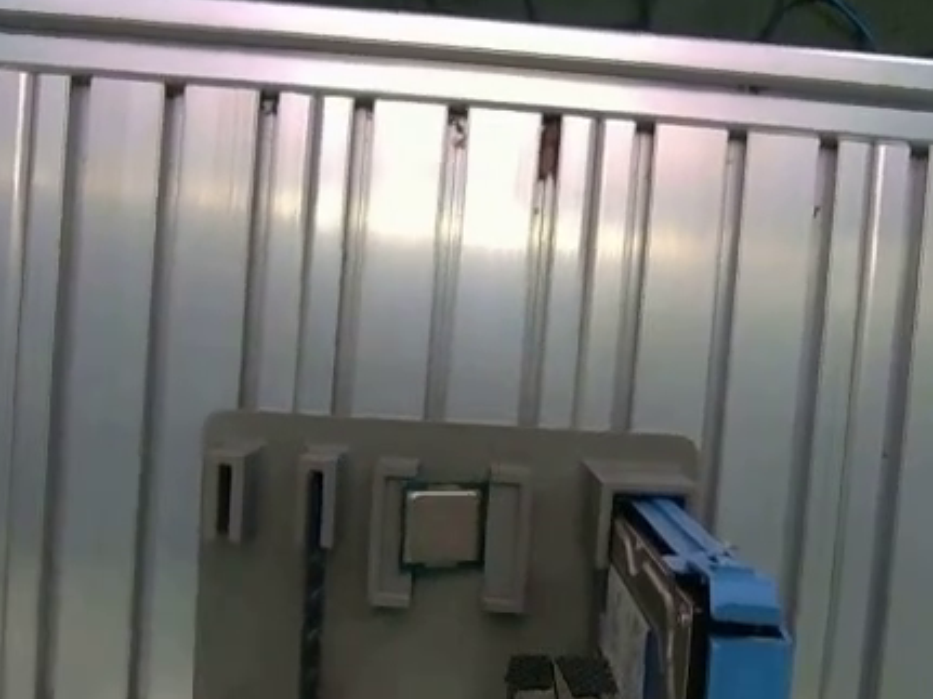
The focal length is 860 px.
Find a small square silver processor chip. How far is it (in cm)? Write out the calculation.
Location: (442, 531)
Opposite edges: (441, 488), (441, 568)
Size in pixels = 568 - 488 = 80 px
Physical size ≈ 3.3 cm
Distance from the camera = focal length × physical size / size in pixels = 860 × 3.3 / 80 = 35.5 cm
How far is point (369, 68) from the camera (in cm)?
36.3
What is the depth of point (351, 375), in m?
0.369
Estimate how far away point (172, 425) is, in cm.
36.5
